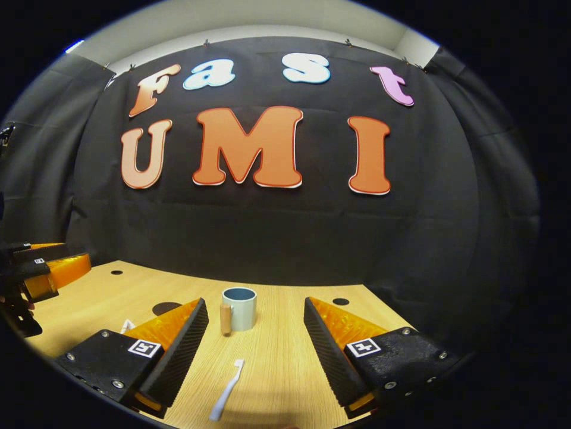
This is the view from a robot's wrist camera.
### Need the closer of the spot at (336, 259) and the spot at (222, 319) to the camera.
spot at (222, 319)

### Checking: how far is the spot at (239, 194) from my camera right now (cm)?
57.7

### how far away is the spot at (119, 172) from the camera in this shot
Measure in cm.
54.0

